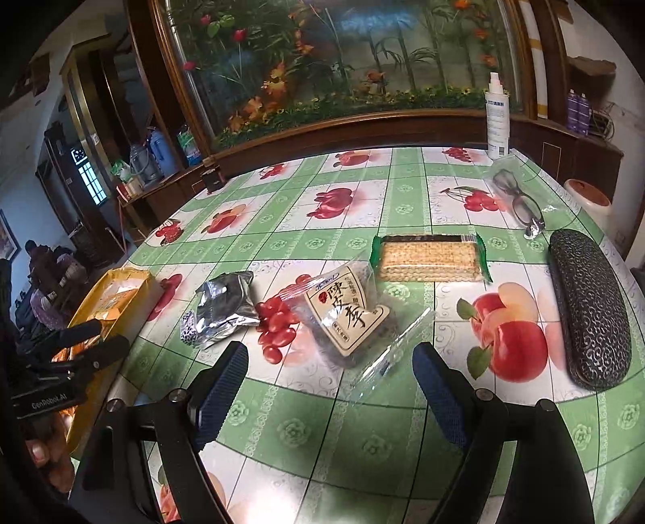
| the point at x=142, y=196 z distance from camera (cm) | 134.3 |
| the point at x=149, y=132-the point at x=280, y=121 closer to camera | point at x=280, y=121 |
| straight-line distance the point at x=152, y=190 to the point at x=149, y=132 (cm) | 53.7 |
| the point at x=271, y=328/the point at x=152, y=190 closer to camera | point at x=271, y=328 |
| real distance the point at x=280, y=121 to the point at x=349, y=112 (cm) | 36.0 |
| the point at x=529, y=333 depth (cm) | 13.8 |
